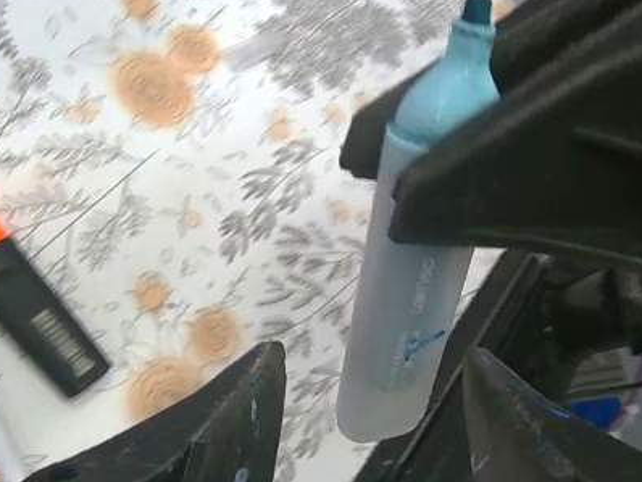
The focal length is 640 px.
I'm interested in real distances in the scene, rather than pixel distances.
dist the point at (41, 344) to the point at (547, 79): 25 cm
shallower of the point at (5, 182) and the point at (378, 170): the point at (378, 170)
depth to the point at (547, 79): 11 cm
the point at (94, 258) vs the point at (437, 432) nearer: the point at (94, 258)
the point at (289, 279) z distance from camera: 37 cm
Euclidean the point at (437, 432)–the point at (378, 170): 31 cm
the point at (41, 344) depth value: 28 cm
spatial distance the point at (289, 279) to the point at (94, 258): 11 cm
